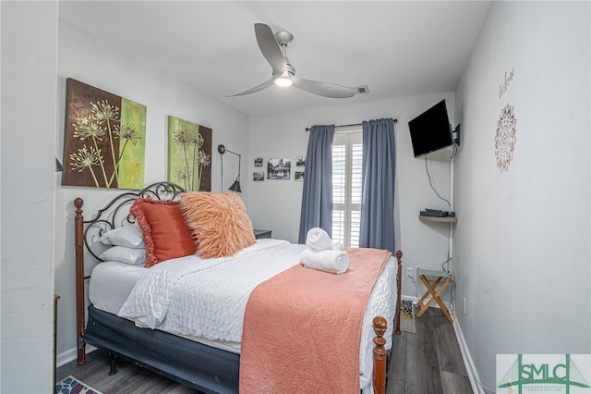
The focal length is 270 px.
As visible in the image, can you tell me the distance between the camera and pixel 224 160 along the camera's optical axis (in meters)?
3.79

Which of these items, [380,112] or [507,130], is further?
[380,112]

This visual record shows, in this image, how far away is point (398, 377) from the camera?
1.94m

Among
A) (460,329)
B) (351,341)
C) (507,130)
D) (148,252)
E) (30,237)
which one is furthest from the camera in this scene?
(460,329)

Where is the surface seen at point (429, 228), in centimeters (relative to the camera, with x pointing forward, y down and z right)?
(334, 40, 167)

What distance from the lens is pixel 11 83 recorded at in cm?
43

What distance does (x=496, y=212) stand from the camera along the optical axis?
1.60 m

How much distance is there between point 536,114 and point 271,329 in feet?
5.06

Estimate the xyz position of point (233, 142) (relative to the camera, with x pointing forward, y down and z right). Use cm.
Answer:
(397, -80, -92)

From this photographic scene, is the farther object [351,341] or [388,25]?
[388,25]

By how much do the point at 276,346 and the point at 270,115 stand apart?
11.7 feet

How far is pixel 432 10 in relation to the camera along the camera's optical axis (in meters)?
1.87

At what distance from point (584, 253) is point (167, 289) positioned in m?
1.92

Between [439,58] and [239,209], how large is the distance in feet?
7.74

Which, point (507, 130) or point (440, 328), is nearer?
point (507, 130)

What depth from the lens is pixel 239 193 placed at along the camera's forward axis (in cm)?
420

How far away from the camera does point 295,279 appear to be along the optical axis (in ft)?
5.47

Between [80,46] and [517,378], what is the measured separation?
11.5ft

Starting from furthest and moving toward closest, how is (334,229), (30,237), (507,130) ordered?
1. (334,229)
2. (507,130)
3. (30,237)

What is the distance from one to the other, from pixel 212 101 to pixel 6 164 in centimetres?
341

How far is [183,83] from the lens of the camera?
10.2 ft

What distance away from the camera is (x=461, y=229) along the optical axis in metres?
2.67

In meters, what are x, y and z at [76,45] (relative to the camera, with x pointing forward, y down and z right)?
(2.10, -1.18, -1.72)
